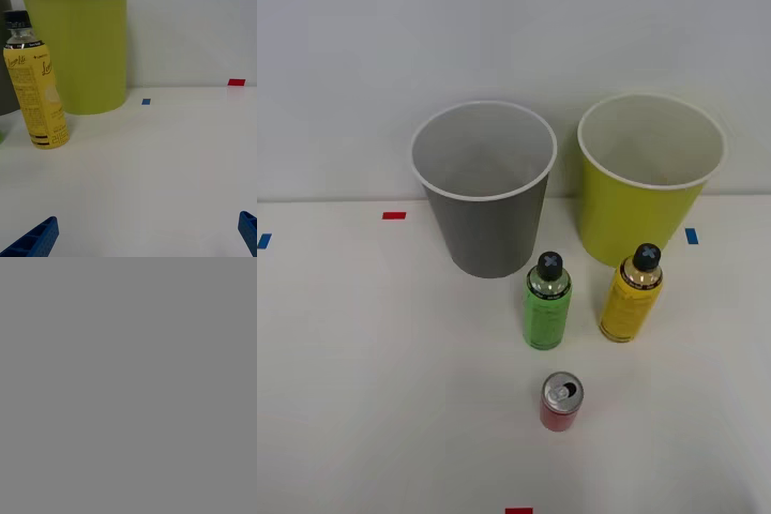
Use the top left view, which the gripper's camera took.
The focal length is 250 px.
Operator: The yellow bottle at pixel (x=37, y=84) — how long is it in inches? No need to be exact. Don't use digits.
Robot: Eight inches.
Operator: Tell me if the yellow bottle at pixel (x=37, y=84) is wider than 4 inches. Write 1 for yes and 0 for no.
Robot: 0
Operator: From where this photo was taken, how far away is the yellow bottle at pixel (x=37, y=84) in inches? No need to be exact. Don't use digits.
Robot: Fourteen inches.
